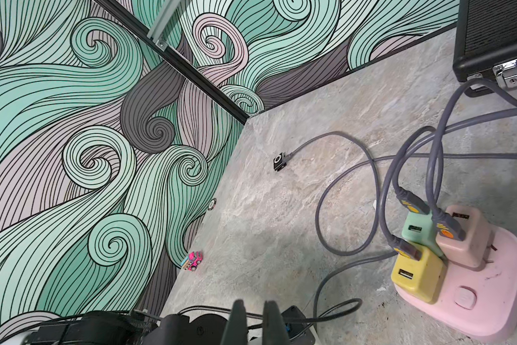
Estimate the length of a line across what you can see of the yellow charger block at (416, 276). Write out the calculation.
True size ≈ 4.2 cm
Edge pixels: (408, 293), (431, 251)
Apparent size = sqrt((431 - 408)^2 + (293 - 251)^2) = 48 px
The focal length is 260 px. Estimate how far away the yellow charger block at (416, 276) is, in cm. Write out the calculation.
Distance from the camera = focal length * true size / apparent size = 260 * 4.2 / 48 = 22.8 cm
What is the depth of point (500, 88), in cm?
31.7
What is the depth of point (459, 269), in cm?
24.9
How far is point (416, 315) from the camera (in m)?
0.282
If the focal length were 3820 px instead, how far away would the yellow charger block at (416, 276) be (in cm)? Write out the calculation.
Distance from the camera = focal length * true size / apparent size = 3820 * 4.2 / 48 = 334.2 cm
